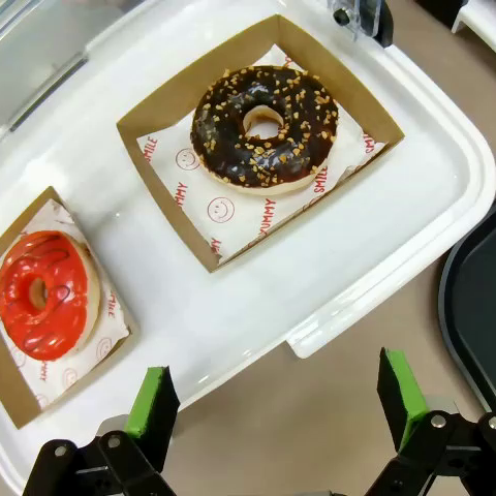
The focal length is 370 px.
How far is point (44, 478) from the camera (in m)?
0.08
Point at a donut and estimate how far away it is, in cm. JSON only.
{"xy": [279, 164], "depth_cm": 20.9}
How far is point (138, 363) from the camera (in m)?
0.25
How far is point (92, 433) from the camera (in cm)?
24.7
